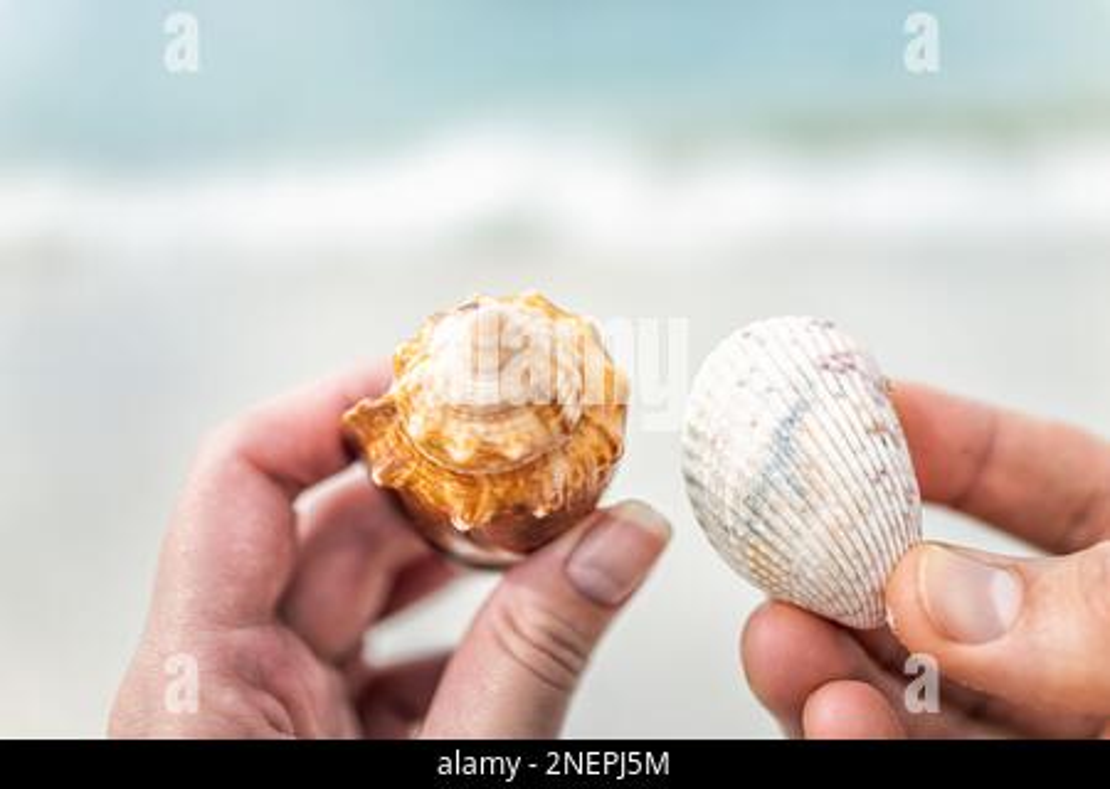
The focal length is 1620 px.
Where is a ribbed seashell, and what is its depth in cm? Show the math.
Position in the image: (802, 467)
Opposite edges: (753, 324), (857, 627)
Size in pixels = √((857 - 753)² + (627 - 324)²) = 320 px
Physical size ≈ 5.1 cm
Depth = focal length × physical size / size in pixels = 1620 × 5.1 / 320 = 25.8 cm
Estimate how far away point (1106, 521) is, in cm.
30.9
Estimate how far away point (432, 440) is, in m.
0.241
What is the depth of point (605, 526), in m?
0.271
